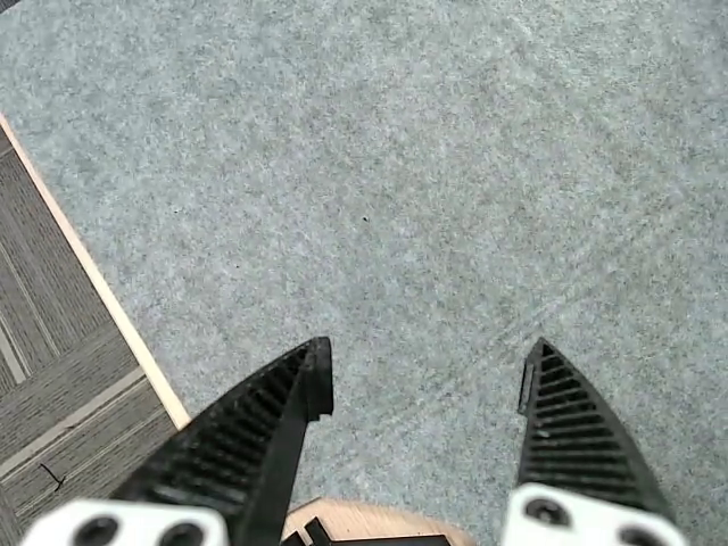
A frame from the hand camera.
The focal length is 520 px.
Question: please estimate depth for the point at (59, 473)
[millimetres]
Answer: 1149 mm

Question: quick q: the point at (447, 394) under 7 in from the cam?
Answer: no

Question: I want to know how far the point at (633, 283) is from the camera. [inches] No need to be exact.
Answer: 11 in

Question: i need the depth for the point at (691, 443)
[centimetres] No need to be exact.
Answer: 26 cm

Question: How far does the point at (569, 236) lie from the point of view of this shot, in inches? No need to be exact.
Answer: 11 in

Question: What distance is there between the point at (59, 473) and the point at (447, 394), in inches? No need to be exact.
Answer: 46 in

